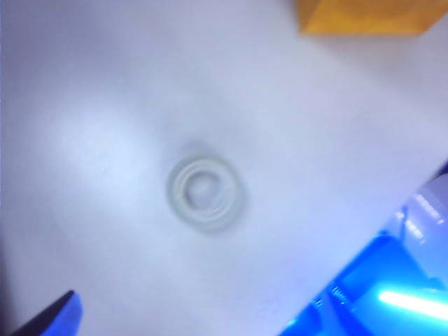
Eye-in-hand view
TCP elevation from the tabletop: 10.9 cm
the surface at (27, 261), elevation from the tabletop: 0.0 cm
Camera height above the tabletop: 20.9 cm
